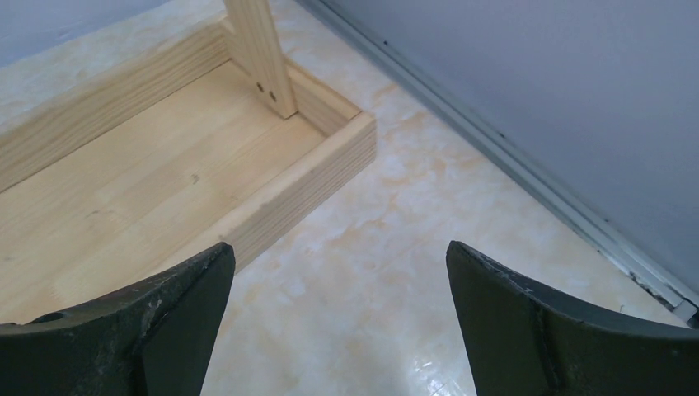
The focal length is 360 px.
Which has more distance from the camera: point (87, 318) or point (68, 96)? point (68, 96)
Which has more distance from the camera: point (452, 227) or point (387, 32)? point (387, 32)
Which has more distance from the camera: point (214, 71) or point (170, 206)? point (214, 71)
Say whether point (235, 380) is located less than 10 cm from the camera that shot this. (yes/no) No.
Kindly provide the distance between point (170, 206) and point (387, 32). Use cm. Round it. Leave out the unit. 33
Estimate the real-world distance between point (214, 71) and point (235, 380). Use cm. Round it. Leave out the unit. 32
